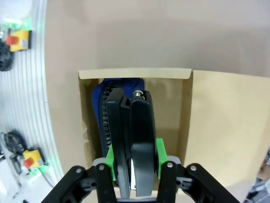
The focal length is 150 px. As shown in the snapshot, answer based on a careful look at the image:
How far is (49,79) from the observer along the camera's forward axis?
0.341 metres

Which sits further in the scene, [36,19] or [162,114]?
[36,19]

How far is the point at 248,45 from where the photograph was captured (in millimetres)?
252

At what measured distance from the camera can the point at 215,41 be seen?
0.264 m

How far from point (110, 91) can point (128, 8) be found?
0.187m

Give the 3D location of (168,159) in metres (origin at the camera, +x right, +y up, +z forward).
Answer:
(0.025, -0.042, 0.111)

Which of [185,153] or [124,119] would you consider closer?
[124,119]

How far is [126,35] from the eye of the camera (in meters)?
0.291

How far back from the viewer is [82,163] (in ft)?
1.262

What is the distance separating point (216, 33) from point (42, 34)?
55.8 centimetres

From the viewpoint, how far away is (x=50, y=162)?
58.1 cm

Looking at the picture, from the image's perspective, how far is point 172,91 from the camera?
30.4cm

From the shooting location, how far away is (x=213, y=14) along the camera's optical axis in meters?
0.250

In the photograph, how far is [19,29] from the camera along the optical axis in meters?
0.417

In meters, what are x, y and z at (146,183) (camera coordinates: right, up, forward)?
(0.010, -0.072, 0.127)

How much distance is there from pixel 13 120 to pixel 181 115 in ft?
2.401

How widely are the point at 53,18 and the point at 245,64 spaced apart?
46.3cm

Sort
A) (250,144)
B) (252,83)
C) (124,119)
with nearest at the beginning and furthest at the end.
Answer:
1. (124,119)
2. (252,83)
3. (250,144)

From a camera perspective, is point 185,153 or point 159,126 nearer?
point 185,153

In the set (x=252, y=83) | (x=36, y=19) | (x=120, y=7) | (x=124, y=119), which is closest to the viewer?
(x=124, y=119)

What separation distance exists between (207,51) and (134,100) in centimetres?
24.9

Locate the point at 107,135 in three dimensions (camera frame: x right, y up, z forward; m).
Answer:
(-0.042, -0.047, 0.229)

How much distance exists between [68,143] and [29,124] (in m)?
0.335
